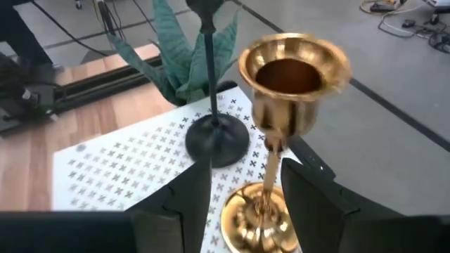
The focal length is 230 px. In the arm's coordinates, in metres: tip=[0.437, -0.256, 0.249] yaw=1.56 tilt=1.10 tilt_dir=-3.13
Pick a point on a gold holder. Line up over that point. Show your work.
Gold holder: at (294, 67)
Spot straight below the gripper: (247, 166)
Offset right in the image ≈ 0.016 m
Offset up in the image ≈ 0.010 m
Image right, in the arm's axes = (cos(yaw), sin(yaw)) = (cos(1.56), sin(1.56)) = (0.011, 1.000)
Image up, in the arm's axes = (-sin(yaw), cos(yaw)) = (-1.000, 0.011)
Move = offset right × image right + offset up × image up = 0.016 × (0.011, 1.000) + 0.010 × (-1.000, 0.011) = (-0.010, 0.016) m
New position = tip + move = (0.437, -0.256) + (-0.010, 0.016) = (0.427, -0.240) m
Distance to move = √((-0.010)² + 0.016²) = 0.019 m
Lined up already (within 0.02 m)? 0.019 < 0.02, so yes
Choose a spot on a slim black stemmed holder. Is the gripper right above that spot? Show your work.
Slim black stemmed holder: at (218, 139)
Spot straight below the gripper: (247, 166)
Offset right in the image ≈ -0.021 m
Offset up in the image ≈ 0.085 m
Image right, in the arm's axes = (cos(yaw), sin(yaw)) = (cos(1.56), sin(1.56)) = (0.011, 1.000)
Image up, in the arm's axes = (-sin(yaw), cos(yaw)) = (-1.000, 0.011)
Move = offset right × image right + offset up × image up = -0.021 × (0.011, 1.000) + 0.085 × (-1.000, 0.011) = (-0.085, -0.020) m
New position = tip + move = (0.437, -0.256) + (-0.085, -0.020) = (0.352, -0.276) m
Distance to move = √((-0.085)² + (-0.020)²) = 0.087 m
Lined up (within 0.02 m)? 0.087 ≥ 0.02, so no
